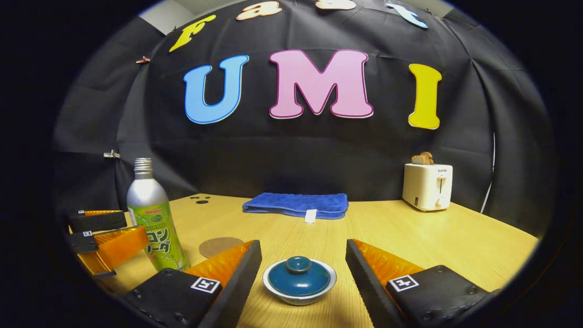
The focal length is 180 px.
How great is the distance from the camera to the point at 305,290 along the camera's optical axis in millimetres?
122

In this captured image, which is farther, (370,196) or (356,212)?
(370,196)

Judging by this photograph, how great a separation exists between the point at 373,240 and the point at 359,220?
14.0cm

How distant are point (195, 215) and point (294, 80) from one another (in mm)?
637

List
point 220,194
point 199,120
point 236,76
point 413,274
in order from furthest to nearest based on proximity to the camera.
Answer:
1. point 220,194
2. point 199,120
3. point 236,76
4. point 413,274

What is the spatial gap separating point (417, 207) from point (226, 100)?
0.845 m

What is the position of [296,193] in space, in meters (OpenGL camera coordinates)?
(0.020, -0.141, -0.699)

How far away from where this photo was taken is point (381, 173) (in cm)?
61.0

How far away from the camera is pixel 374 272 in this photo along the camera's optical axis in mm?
78

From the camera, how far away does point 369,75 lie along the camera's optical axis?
0.508 m

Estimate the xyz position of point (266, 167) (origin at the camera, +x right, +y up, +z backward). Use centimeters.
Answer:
(-10.3, -1.4, -68.6)

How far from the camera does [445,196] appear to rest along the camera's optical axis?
37.1 centimetres

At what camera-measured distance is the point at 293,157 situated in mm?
654

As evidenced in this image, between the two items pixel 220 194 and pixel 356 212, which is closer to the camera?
pixel 356 212

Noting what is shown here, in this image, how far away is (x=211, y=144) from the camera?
692mm

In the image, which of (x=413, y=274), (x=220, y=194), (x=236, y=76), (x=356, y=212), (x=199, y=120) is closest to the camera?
(x=413, y=274)

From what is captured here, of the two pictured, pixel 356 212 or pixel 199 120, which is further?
pixel 199 120

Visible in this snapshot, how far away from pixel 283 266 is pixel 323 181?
20.81 inches

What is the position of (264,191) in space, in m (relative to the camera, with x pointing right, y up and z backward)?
(-0.120, -0.135, -0.723)

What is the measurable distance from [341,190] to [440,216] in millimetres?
405

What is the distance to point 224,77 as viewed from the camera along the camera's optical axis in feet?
1.936

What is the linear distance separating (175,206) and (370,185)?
809 millimetres

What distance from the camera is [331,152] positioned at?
624 mm
